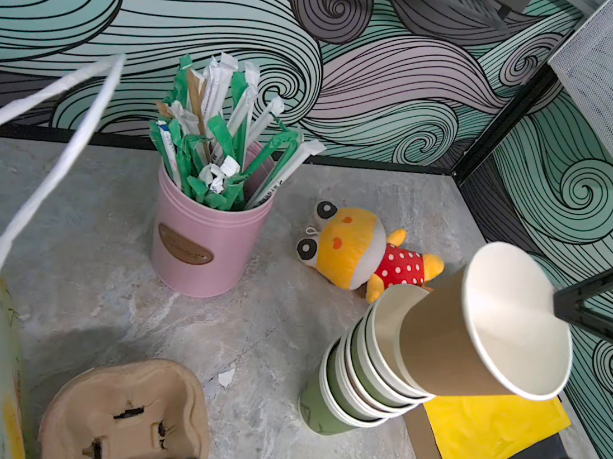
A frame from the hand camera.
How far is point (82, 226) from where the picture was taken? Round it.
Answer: In this image, the depth of point (82, 226) is roughly 0.47 m.
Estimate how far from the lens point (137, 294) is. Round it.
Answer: Point (137, 294) lies at roughly 0.45 m from the camera.
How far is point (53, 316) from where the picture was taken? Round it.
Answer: The scene depth at point (53, 316) is 0.41 m.
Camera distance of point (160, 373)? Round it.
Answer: The distance between the lens and point (160, 373) is 0.34 m.
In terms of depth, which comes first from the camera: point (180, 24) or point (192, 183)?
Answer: Of point (180, 24) and point (192, 183), the one in front from the camera's view is point (192, 183).
